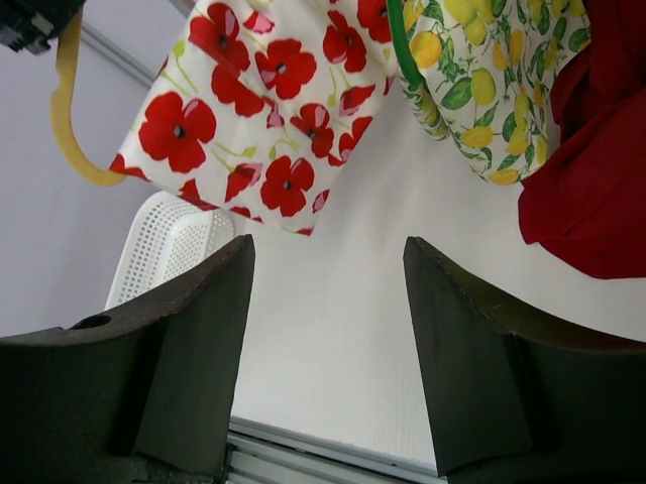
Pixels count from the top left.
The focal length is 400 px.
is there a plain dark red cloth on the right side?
yes, there is
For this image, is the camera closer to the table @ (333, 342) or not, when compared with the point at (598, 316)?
no
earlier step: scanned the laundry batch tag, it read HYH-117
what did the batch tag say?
it said HYH-117
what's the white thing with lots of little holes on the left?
it's a white plastic basket.
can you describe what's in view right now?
two dark gripper fingers point in from the bottom corners over a plain white surface. along the top there's white fabric with red flowers, fabric with a lemon print, and a dark red cloth. a white plastic basket with holes sits on the left.
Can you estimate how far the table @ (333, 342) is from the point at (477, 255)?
24.4 centimetres
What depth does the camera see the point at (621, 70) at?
28.1 centimetres
